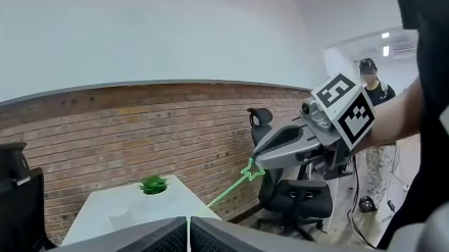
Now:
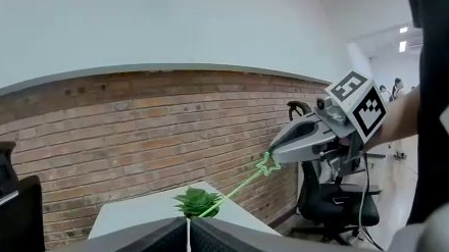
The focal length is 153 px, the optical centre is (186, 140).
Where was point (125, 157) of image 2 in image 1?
[108, 154]
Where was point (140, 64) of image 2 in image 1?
[120, 82]
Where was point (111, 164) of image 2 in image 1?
[98, 160]
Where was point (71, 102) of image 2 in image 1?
[67, 110]
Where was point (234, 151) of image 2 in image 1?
[201, 150]
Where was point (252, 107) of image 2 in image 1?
[218, 113]
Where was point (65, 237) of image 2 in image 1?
[60, 219]
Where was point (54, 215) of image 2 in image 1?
[52, 201]
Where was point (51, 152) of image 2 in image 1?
[50, 150]
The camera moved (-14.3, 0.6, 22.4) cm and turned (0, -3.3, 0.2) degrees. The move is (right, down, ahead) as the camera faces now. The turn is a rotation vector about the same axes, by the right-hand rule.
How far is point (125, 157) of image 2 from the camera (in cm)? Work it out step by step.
Match in image 1: (108, 154)
Lens distortion: too large to triangulate
Depth ≈ 80.9 cm
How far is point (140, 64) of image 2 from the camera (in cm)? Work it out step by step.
Match in image 1: (120, 82)
Lens distortion: too large to triangulate
Depth ≈ 70.0 cm
